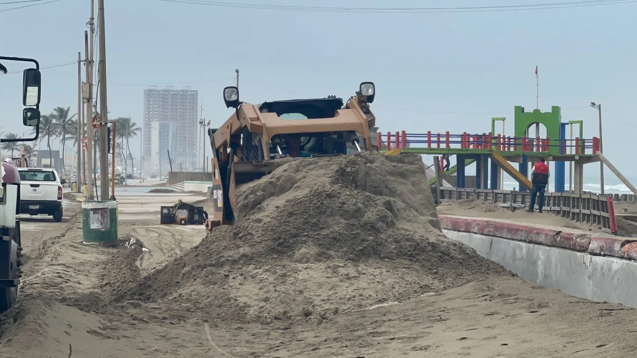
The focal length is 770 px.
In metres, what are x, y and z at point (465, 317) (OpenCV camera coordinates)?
(1.37, 1.30, 7.20)

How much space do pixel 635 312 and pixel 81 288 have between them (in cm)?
745

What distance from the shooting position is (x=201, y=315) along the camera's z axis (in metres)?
8.55

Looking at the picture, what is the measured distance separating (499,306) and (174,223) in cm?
1737

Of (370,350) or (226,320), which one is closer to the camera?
(370,350)

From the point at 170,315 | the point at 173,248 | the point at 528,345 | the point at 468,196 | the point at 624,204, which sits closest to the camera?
the point at 528,345

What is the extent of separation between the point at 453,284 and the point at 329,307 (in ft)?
5.31

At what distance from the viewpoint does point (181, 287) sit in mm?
9686

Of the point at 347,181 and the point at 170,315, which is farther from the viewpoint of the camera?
the point at 347,181

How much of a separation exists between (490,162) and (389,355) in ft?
125

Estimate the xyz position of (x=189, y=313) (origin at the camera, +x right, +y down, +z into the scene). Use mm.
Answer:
(-1439, 1507, 8651)

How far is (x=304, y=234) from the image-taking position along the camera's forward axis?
9.81 m

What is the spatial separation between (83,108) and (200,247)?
45.1 meters

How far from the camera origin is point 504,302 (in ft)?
25.1

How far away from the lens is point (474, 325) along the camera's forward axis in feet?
22.3

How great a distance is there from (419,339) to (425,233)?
3799mm

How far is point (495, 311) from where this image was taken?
7.27 metres

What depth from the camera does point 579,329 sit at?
20.0ft

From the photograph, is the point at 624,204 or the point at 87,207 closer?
the point at 87,207

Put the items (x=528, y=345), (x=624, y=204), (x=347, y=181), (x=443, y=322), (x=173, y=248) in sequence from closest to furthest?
1. (x=528, y=345)
2. (x=443, y=322)
3. (x=347, y=181)
4. (x=173, y=248)
5. (x=624, y=204)

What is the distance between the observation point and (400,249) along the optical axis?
9.74m

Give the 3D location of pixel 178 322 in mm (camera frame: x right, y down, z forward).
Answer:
(-1482, 1523, 8230)

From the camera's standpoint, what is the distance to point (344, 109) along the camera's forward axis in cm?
1305
